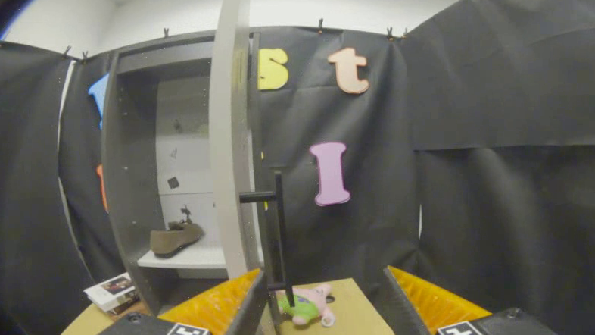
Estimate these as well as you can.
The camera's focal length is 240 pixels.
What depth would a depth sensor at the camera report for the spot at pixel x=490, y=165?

24.7in

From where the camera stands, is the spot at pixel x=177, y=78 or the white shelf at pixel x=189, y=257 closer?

the white shelf at pixel x=189, y=257

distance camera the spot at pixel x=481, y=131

25.6in

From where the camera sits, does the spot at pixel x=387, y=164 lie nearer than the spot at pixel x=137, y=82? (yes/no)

no

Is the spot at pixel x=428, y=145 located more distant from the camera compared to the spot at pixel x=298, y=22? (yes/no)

no

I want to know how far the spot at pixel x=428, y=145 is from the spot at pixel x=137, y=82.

45.0in

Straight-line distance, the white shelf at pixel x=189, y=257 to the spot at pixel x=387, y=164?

36.9in

